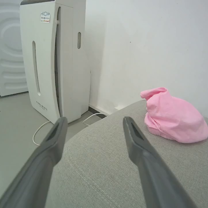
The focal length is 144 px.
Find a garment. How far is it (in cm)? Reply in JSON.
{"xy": [173, 117], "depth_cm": 33.5}
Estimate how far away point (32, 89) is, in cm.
108.9
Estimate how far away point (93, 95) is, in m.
1.178
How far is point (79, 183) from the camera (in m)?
0.283
